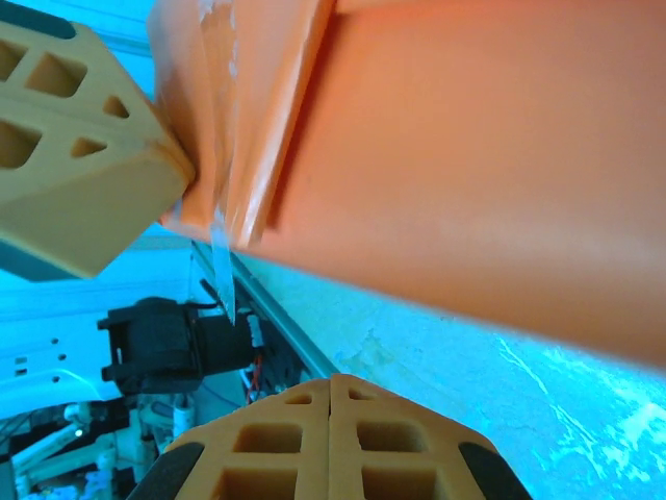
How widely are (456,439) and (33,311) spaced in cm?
70.1

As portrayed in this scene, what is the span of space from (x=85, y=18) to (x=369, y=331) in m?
0.558

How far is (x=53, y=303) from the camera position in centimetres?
61.8

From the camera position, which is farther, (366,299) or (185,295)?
(185,295)

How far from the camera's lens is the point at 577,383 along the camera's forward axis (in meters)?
0.172

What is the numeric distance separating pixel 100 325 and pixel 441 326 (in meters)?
0.304

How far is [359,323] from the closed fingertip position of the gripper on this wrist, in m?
0.213

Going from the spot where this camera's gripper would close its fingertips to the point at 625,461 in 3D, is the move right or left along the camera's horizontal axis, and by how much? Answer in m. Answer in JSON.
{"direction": "right", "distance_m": 0.113}

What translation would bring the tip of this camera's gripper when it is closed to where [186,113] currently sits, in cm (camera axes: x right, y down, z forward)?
(-3.5, -6.6, 0.4)

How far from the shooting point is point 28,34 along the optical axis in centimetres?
8.8

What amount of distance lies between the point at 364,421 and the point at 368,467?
13mm

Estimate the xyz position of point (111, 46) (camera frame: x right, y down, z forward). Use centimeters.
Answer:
(-30.1, -27.7, 56.0)

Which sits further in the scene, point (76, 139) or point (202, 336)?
point (202, 336)

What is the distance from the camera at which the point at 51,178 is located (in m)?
0.076

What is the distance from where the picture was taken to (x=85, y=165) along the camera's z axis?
0.256ft

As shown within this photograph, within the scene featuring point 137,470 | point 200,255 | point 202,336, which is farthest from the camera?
point 137,470

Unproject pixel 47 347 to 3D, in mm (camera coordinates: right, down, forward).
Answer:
(-240, 85, 344)

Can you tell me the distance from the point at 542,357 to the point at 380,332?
0.117 metres

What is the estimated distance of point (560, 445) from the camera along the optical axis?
178 millimetres

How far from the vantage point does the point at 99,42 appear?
3.60 inches

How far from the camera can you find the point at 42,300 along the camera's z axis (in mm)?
604

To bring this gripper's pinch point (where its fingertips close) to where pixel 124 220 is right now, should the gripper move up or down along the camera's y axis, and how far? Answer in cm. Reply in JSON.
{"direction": "up", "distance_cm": 4.0}

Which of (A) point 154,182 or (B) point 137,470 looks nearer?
(A) point 154,182

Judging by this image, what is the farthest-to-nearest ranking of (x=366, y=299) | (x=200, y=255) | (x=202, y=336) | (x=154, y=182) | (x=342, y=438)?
(x=200, y=255) > (x=202, y=336) > (x=366, y=299) > (x=154, y=182) > (x=342, y=438)

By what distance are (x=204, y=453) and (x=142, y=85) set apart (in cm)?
64.8

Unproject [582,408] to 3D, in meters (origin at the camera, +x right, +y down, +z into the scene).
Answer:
(0.105, 0.067, 0.170)

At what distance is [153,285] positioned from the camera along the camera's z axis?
71.6 cm
